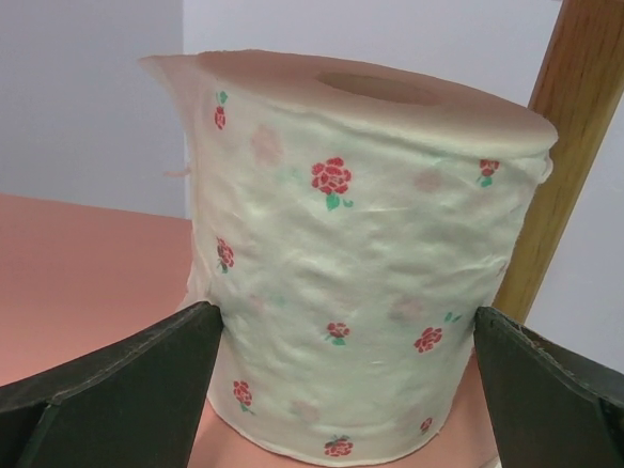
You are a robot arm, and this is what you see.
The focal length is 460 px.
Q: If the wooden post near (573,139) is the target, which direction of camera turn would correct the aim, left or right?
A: right
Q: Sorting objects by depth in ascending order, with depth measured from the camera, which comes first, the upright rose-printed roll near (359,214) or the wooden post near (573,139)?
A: the upright rose-printed roll
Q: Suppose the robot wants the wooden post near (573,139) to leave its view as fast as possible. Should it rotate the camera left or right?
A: left
